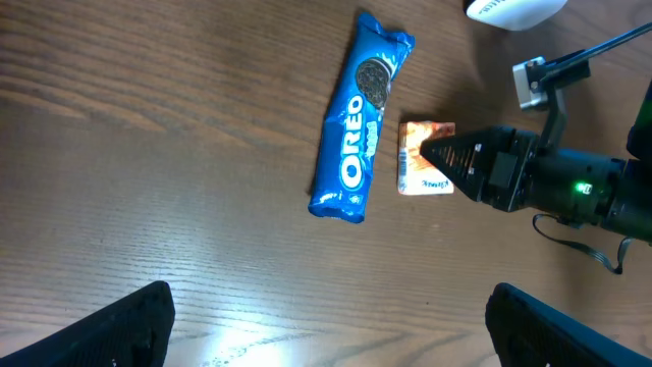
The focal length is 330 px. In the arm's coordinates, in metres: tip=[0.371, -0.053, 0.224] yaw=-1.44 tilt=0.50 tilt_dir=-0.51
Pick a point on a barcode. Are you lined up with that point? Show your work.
Barcode: at (401, 151)
Spot straight below the gripper: (252, 205)
Gap right in the image ≈ 0.150 m
Gap up in the image ≈ 0.054 m
Image right, in the arm's axes = (cos(yaw), sin(yaw)) = (cos(-1.44), sin(-1.44)) = (0.130, -0.991)
Image up, in the arm's axes = (-sin(yaw), cos(yaw)) = (0.991, 0.130)
Move = gap right × image right + gap up × image up = 0.150 × (0.130, -0.991) + 0.054 × (0.991, 0.130) = (0.073, -0.142) m
New position = tip + move = (0.371, -0.053) + (0.073, -0.142) = (0.444, -0.195) m
Length of the move = √(0.073² + (-0.142)²) = 0.160 m
Lined up (within 0.02 m)? 0.160 ≥ 0.02, so no
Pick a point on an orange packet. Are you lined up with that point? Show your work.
Orange packet: at (422, 179)
Spot straight below the gripper: (252, 205)
Gap right in the image ≈ 0.167 m
Gap up in the image ≈ 0.025 m
Image right, in the arm's axes = (cos(yaw), sin(yaw)) = (cos(-1.44), sin(-1.44)) = (0.130, -0.991)
Image up, in the arm's axes = (-sin(yaw), cos(yaw)) = (0.991, 0.130)
Move = gap right × image right + gap up × image up = 0.167 × (0.130, -0.991) + 0.025 × (0.991, 0.130) = (0.046, -0.162) m
New position = tip + move = (0.371, -0.053) + (0.046, -0.162) = (0.417, -0.215) m
Length of the move = √(0.046² + (-0.162)²) = 0.168 m
Lined up (within 0.02 m)? 0.168 ≥ 0.02, so no
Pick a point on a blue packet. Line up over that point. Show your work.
Blue packet: at (383, 47)
Spot straight below the gripper: (252, 205)
Gap right in the image ≈ 0.119 m
Gap up in the image ≈ 0.151 m
Image right, in the arm's axes = (cos(yaw), sin(yaw)) = (cos(-1.44), sin(-1.44)) = (0.130, -0.991)
Image up, in the arm's axes = (-sin(yaw), cos(yaw)) = (0.991, 0.130)
Move = gap right × image right + gap up × image up = 0.119 × (0.130, -0.991) + 0.151 × (0.991, 0.130) = (0.165, -0.098) m
New position = tip + move = (0.371, -0.053) + (0.165, -0.098) = (0.536, -0.151) m
Length of the move = √(0.165² + (-0.098)²) = 0.192 m
Lined up before the move (within 0.02 m)? 0.192 ≥ 0.02, so no
